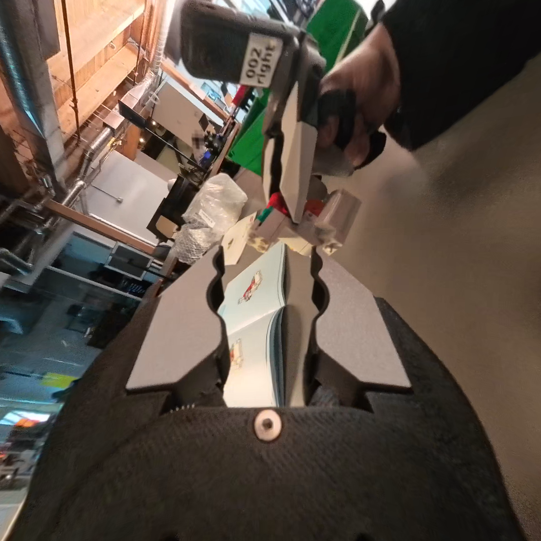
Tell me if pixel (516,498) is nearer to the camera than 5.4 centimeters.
No
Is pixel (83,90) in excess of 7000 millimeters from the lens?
No
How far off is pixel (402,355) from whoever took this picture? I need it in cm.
Around 7.0 centimeters
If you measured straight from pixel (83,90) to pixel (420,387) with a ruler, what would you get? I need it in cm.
Around 695.6 centimeters
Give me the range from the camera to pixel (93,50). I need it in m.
Around 3.810 meters
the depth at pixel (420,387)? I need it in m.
Around 0.061 meters
